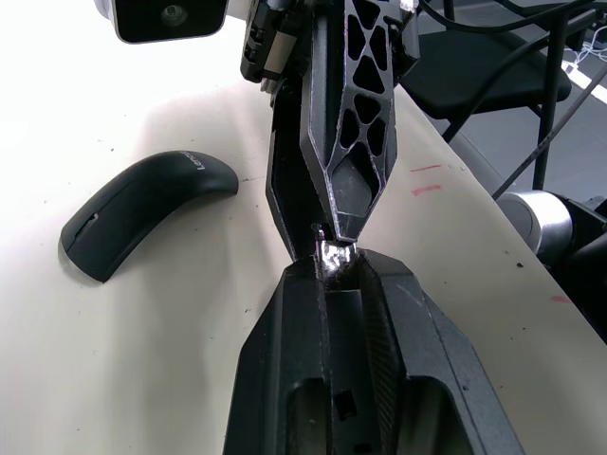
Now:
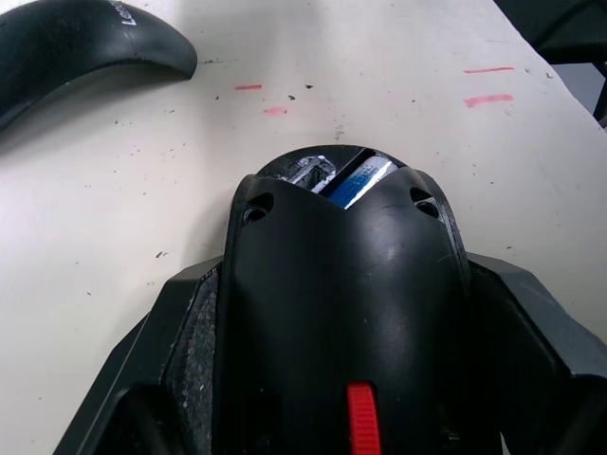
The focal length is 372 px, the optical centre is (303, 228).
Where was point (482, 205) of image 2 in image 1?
[426, 260]
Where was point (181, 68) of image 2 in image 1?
[231, 188]
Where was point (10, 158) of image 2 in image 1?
[136, 260]
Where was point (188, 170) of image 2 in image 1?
[249, 257]
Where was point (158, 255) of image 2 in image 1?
[246, 311]
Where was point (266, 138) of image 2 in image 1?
hidden
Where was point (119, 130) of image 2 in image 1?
[200, 234]
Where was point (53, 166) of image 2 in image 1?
[165, 262]
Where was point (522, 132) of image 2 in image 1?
[447, 210]
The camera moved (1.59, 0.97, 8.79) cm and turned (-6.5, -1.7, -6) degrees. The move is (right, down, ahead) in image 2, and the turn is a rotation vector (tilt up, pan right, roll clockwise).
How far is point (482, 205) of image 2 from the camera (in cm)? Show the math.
Match in image 1: (426, 260)
Lens distortion: small
With the camera's turn undone = (426, 260) rotated by (6.5, 1.7, 6) degrees = (436, 231)
Shift in x = 436 − 482 = -46 px
Pixels from centre = 436 − 303 = 133 px
Depth = (focal length × move right − pixels from centre × move ahead) / shift = (372 × 1.59 − 133 × 8.79) / (-46) = (591.48 − 1169.07) / (-46) = -577.59 / (-46) = 12.6 cm
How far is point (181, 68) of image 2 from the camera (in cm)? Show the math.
Match in image 1: (231, 188)
Lens distortion: small
With the camera's turn undone = (231, 188) rotated by (6.5, 1.7, 6) degrees = (248, 138)
Shift in y = 138 − 68 = 70 px
Pixels from centre = 138 − 228 = -90 px
Depth = (focal length × move down − pixels from centre × move ahead) / shift = (372 × 0.97 − (-90) × 8.79) / 70 = (360.84 − (-791.1)) / 70 = 1151.94 / 70 = 16.5 cm
